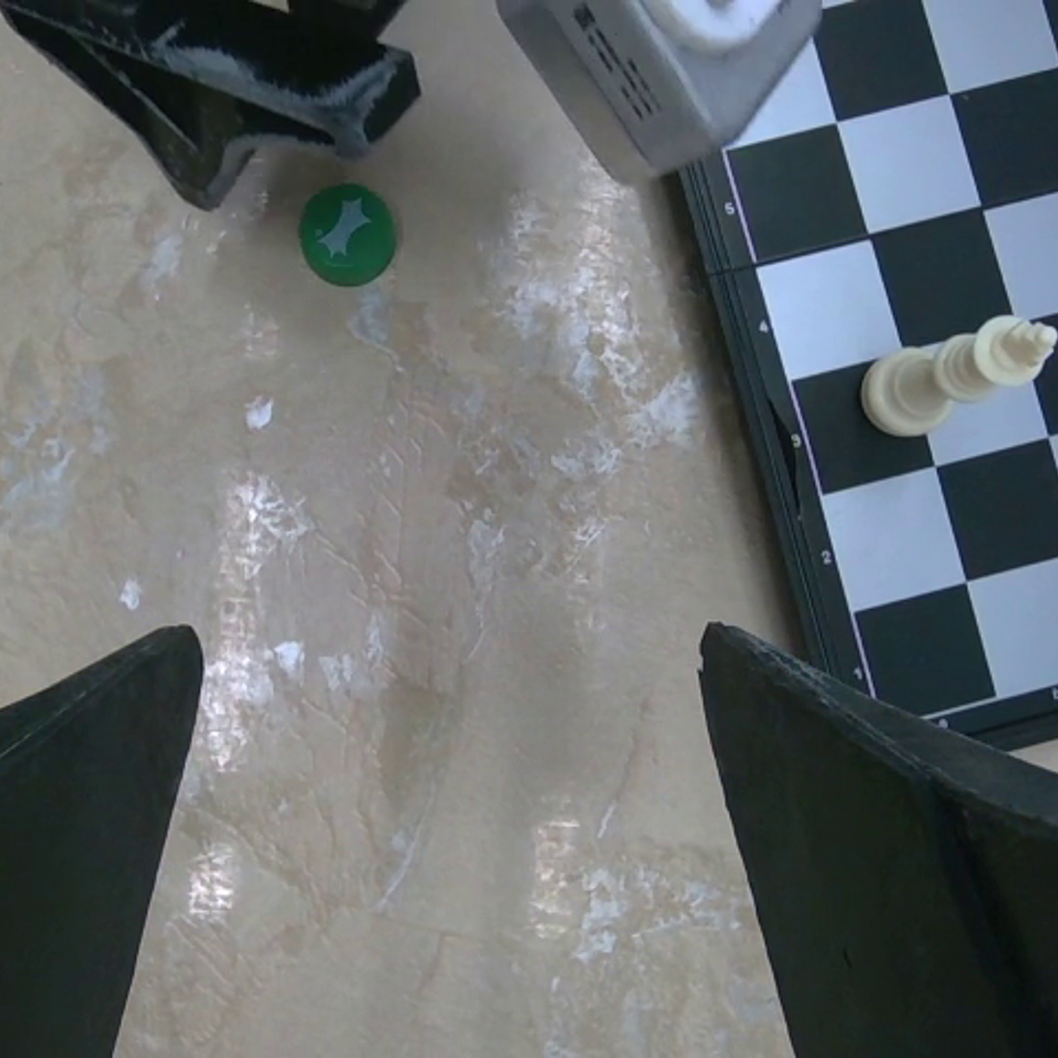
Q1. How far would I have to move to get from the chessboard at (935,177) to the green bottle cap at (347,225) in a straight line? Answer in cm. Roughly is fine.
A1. about 18 centimetres

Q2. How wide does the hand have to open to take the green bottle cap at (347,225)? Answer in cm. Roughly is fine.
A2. about 3 centimetres

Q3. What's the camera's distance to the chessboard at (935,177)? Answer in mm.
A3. about 258 millimetres

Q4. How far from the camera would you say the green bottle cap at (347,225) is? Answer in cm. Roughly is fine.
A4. about 27 centimetres

